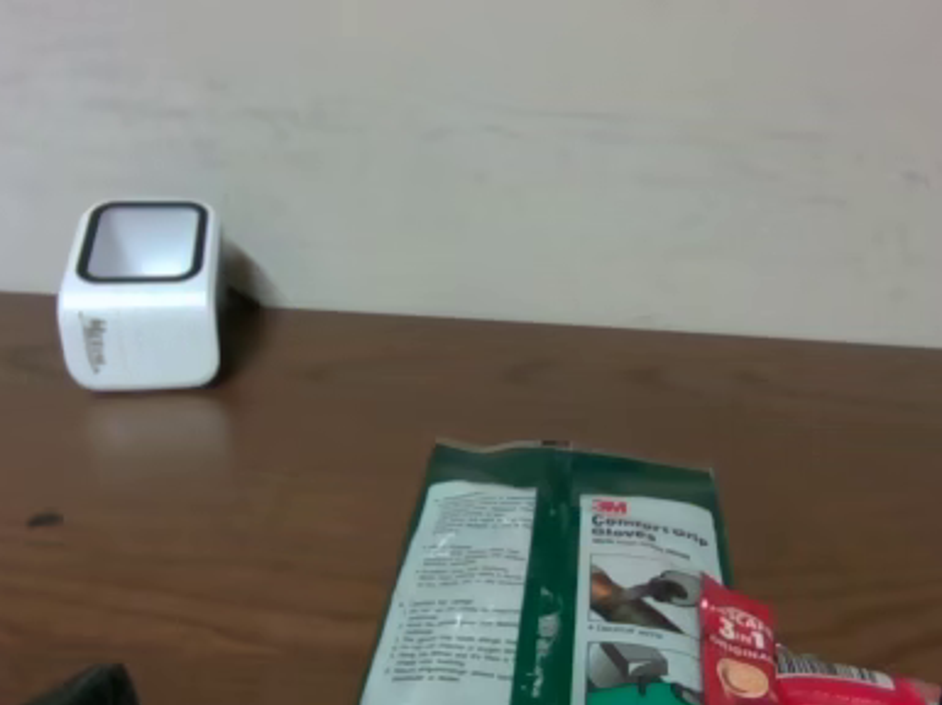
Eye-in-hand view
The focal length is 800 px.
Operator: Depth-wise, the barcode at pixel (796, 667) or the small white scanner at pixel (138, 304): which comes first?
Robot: The barcode
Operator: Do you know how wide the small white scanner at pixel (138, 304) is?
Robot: About 9.0 cm
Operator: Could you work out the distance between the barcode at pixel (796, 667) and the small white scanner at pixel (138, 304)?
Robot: About 39.5 cm
